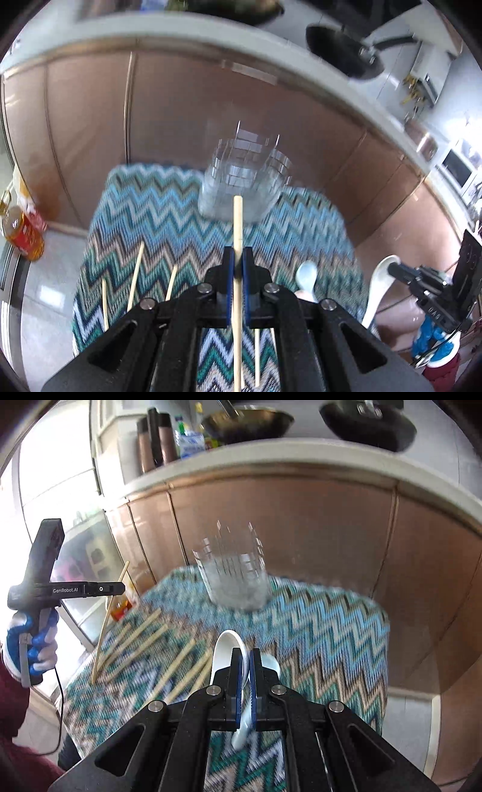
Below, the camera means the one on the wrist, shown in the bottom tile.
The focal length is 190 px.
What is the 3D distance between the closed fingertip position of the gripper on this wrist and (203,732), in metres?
0.08

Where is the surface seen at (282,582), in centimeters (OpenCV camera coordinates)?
(9.2, -5.6, 45.7)

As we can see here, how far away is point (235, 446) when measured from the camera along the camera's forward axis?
286 mm

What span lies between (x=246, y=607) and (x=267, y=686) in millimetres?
310

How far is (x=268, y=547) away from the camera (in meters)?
0.44

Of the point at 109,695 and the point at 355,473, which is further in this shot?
the point at 109,695

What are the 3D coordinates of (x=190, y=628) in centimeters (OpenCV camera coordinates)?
(-11.6, 5.0, 37.9)

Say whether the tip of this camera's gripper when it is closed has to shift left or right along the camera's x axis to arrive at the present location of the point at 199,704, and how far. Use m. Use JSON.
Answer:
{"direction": "left", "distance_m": 0.020}

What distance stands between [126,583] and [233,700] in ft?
3.83

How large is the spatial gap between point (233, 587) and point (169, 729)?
315 mm

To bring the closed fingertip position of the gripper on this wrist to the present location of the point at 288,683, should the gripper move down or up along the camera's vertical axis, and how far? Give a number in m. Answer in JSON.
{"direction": "down", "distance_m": 0.085}

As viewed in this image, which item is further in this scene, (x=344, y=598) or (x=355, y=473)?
(x=344, y=598)

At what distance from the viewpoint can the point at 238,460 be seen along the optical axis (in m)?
0.31

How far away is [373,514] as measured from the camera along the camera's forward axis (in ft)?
0.88

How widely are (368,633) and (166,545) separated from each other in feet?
2.16

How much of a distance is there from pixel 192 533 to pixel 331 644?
1.558ft

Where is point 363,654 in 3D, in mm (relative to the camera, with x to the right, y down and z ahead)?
(211, 86, 273)

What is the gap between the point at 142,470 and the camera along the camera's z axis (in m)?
0.47

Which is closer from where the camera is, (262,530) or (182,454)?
(262,530)

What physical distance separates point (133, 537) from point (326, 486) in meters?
0.75

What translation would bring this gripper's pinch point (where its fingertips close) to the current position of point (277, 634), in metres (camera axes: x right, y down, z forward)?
(0.058, 0.018, 0.209)

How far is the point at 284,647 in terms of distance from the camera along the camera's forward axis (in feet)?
1.03

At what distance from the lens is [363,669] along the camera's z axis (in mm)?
256

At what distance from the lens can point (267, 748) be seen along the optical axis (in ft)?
0.65

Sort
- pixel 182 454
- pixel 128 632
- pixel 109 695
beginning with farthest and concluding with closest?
pixel 182 454, pixel 128 632, pixel 109 695

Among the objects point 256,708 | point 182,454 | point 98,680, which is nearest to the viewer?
point 256,708

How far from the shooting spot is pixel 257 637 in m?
0.34
